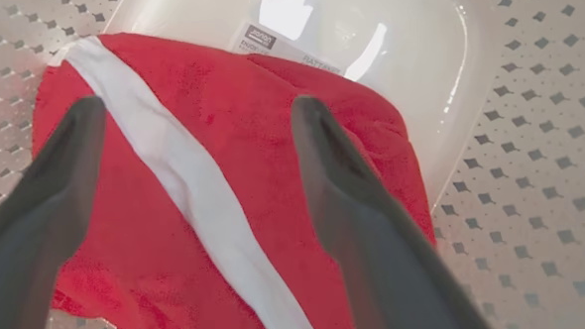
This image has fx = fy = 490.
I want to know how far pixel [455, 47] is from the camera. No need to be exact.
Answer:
Approximately 25 cm.
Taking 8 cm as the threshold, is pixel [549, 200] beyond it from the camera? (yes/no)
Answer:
Yes.
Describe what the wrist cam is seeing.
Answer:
A piece of red fabric with a white diagonal stripe lies partly over a shiny, pale translucent plastic surface. Two dark, blurry gripper fingers reach in from the lower left and lower right. The surface around it is light grey with a pattern of small dark diamond shapes.
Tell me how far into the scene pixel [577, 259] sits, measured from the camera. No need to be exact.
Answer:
Approximately 17 cm.
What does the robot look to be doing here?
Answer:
It looks to be handling a piece of cloth, with the open gripper positioned over it.
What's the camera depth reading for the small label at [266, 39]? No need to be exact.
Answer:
Approximately 25 cm.
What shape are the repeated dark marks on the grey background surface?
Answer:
They're roughly diamond-shaped.
